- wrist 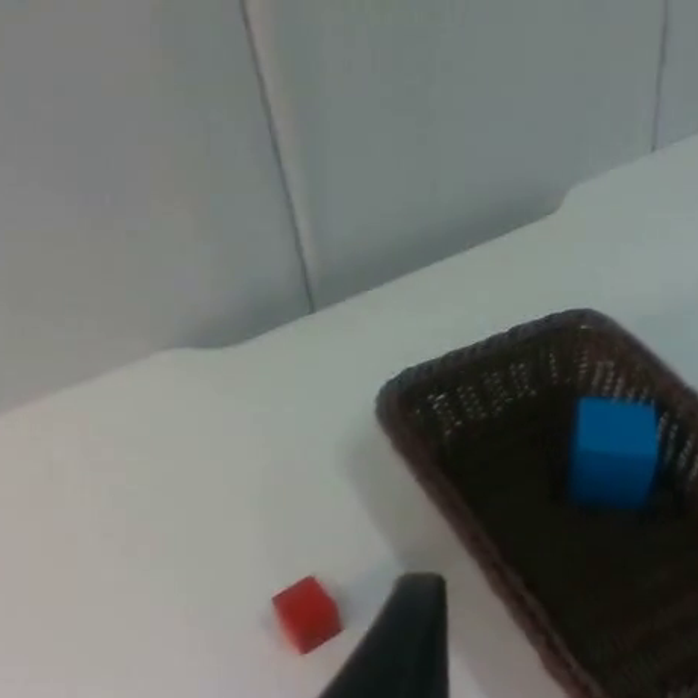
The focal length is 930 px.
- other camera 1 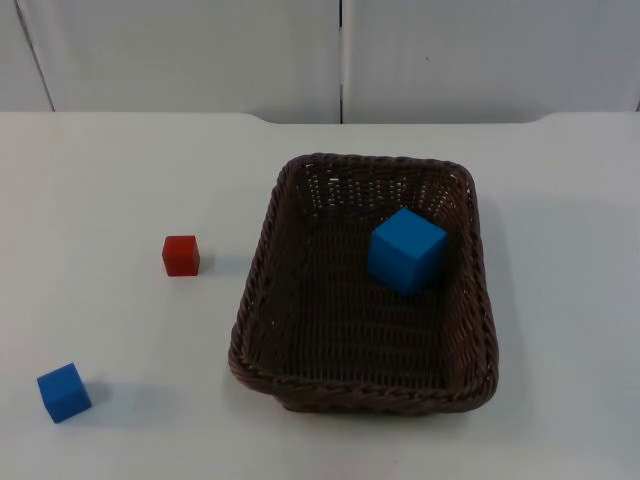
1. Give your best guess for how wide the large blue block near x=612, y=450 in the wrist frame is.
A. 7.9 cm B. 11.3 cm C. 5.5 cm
C. 5.5 cm
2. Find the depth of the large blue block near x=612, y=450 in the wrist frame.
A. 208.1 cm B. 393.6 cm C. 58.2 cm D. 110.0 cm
C. 58.2 cm
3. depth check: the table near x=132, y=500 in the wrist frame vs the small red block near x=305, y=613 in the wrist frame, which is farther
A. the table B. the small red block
A. the table
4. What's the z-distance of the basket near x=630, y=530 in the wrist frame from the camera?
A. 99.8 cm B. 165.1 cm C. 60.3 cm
C. 60.3 cm
